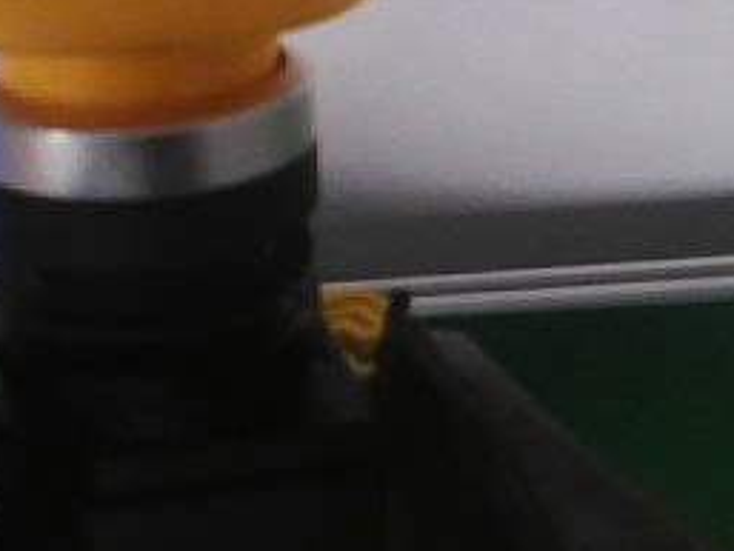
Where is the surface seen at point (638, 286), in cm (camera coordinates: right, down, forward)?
(4.1, 0.1, 22.5)

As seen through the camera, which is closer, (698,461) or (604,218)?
(698,461)

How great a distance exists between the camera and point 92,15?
10.0 cm

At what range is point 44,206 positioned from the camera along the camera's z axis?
107 millimetres

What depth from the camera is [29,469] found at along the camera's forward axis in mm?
115

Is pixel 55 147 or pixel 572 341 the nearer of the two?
pixel 55 147

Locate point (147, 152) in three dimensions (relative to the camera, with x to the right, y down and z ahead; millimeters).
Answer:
(-16, -9, 105)

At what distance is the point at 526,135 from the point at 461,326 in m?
0.068

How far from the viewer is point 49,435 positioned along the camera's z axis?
11.4 centimetres

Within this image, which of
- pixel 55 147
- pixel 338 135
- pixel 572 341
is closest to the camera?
pixel 55 147

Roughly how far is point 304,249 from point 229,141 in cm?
1.5

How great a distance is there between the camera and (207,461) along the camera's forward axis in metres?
0.114

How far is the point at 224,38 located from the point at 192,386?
28 mm

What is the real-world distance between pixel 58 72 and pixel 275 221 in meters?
0.021

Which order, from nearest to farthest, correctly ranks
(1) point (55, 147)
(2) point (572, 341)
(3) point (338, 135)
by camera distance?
1. (1) point (55, 147)
2. (2) point (572, 341)
3. (3) point (338, 135)

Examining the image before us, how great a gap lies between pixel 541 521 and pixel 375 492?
0.029m

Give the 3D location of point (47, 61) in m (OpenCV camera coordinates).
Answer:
(-0.025, -0.017, 0.106)

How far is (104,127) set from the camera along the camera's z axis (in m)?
0.105

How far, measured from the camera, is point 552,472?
0.098 metres

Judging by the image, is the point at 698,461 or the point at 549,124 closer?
the point at 698,461

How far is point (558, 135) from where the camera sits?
27.9cm

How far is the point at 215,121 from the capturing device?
0.347ft
